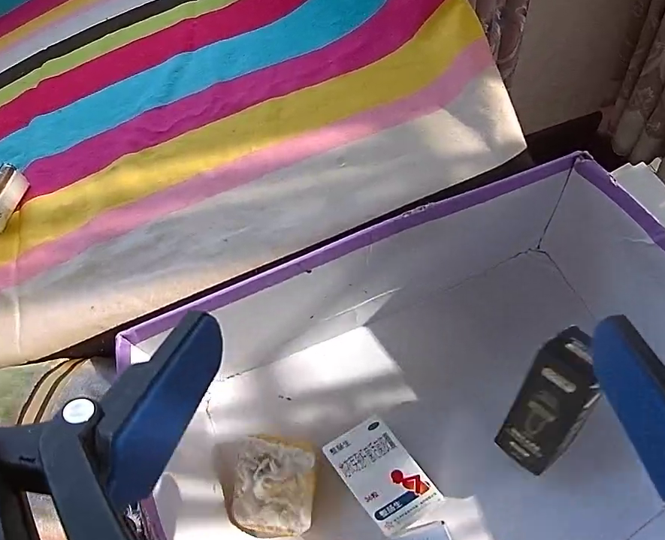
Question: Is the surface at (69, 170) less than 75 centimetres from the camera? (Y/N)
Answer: Y

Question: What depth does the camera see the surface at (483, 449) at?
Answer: 28.4 centimetres

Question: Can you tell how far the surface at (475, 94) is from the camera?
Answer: 27.6 centimetres

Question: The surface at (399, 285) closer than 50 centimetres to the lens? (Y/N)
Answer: Y

